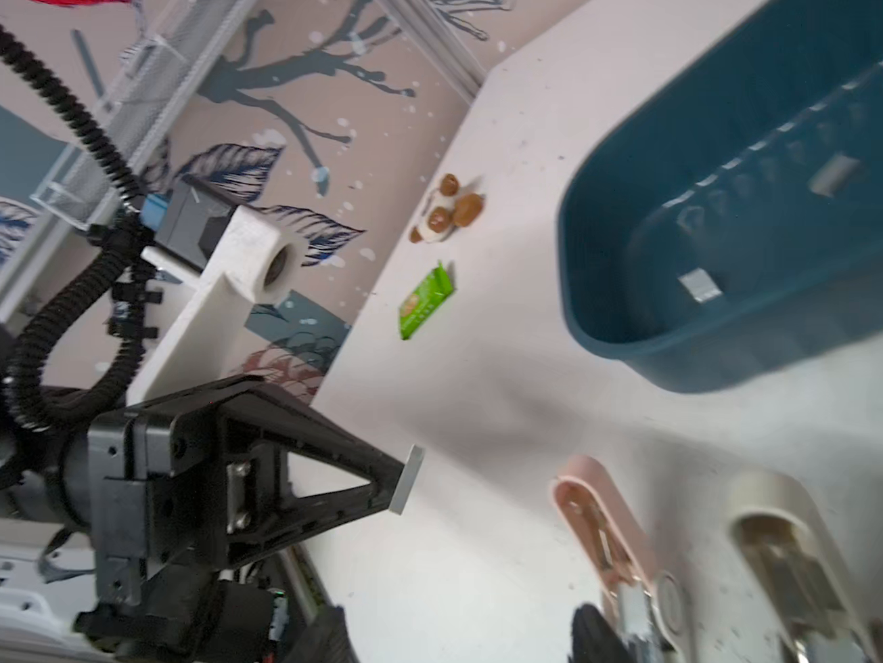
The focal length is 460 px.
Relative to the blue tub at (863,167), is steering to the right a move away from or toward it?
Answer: toward
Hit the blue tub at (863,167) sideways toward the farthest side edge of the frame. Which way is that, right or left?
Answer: left
